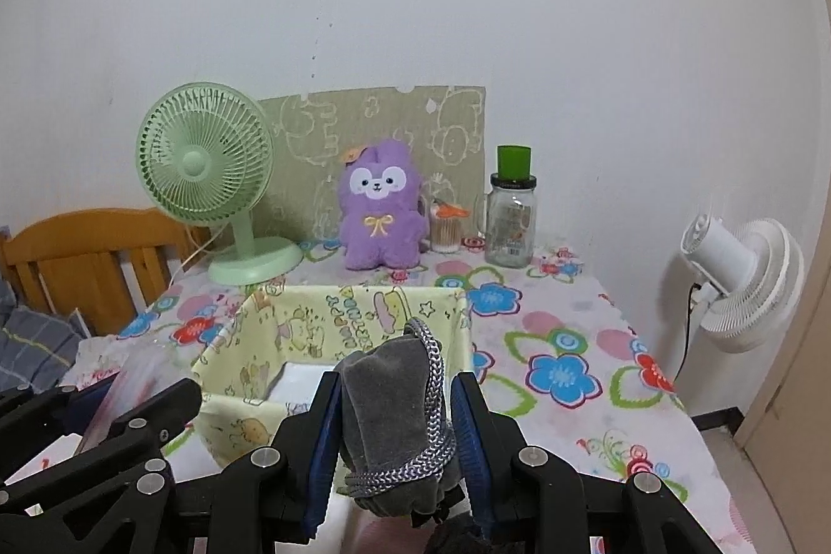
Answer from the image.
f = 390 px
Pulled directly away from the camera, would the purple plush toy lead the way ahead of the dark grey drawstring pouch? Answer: yes
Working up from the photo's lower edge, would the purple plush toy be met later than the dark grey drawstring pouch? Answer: yes
